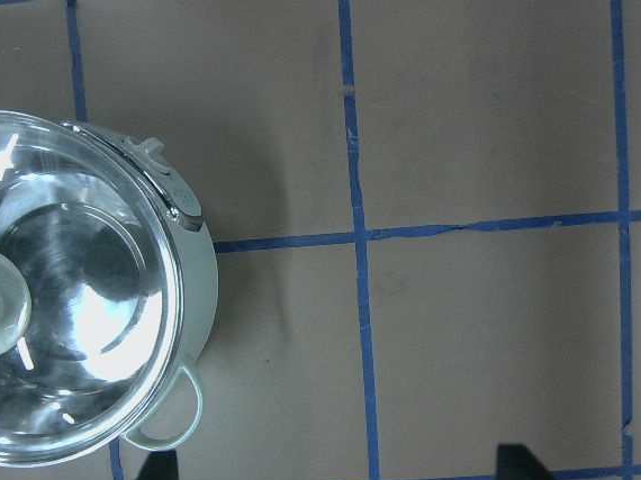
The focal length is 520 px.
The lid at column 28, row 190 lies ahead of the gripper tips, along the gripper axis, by 24.4 centimetres.
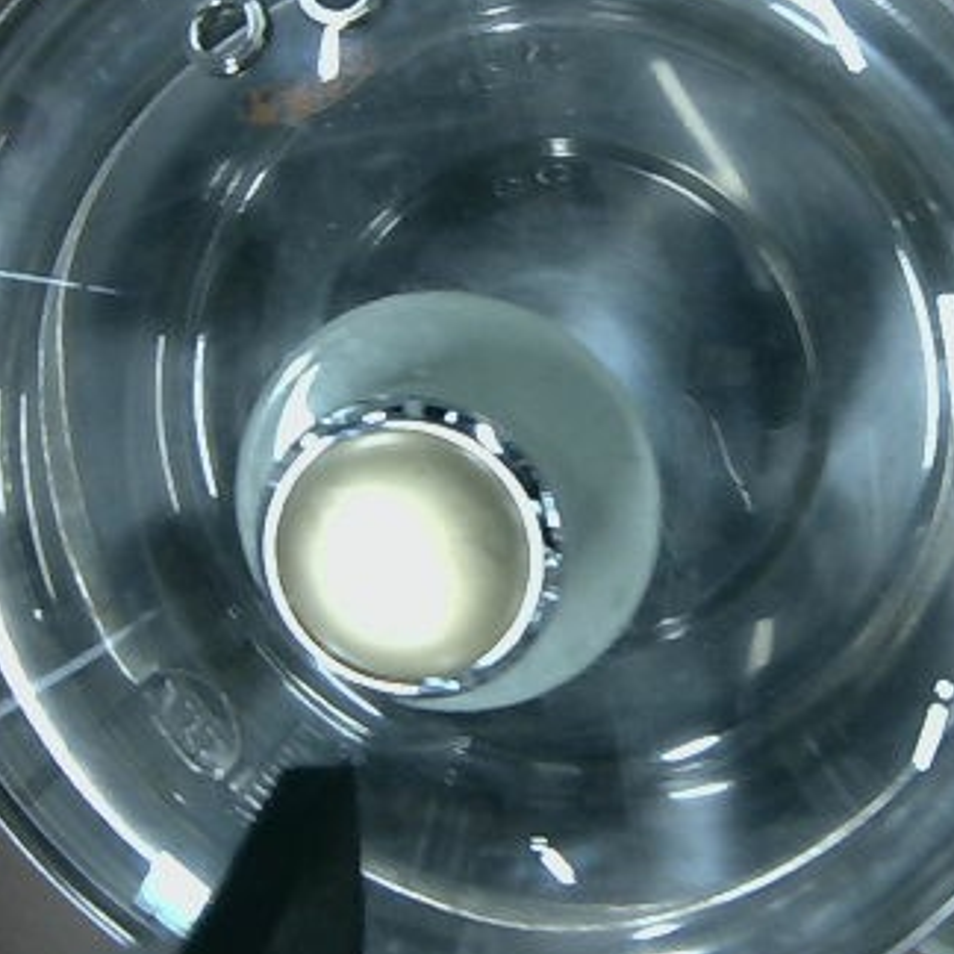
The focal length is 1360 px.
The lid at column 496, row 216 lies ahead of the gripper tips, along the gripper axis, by 18.3 centimetres.
